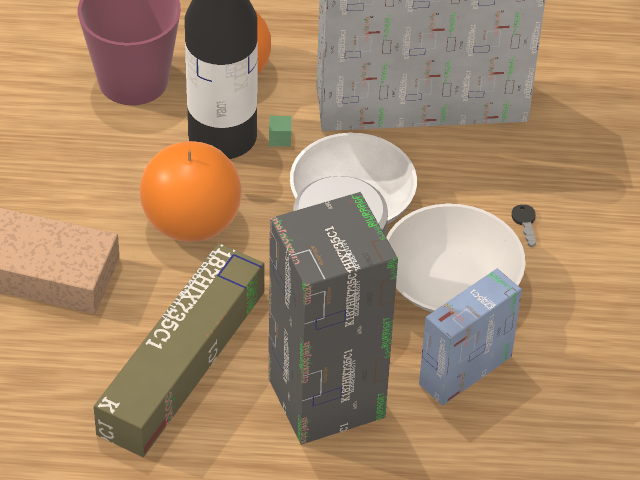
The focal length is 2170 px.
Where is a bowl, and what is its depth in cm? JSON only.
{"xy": [451, 252], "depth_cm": 180.0}
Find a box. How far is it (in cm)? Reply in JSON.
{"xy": [330, 316], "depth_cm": 156.6}
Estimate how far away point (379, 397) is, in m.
1.67
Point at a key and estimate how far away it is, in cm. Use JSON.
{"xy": [526, 221], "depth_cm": 182.5}
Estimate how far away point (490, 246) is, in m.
1.79
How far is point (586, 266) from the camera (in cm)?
179.9
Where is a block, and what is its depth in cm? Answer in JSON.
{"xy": [280, 131], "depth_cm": 186.5}
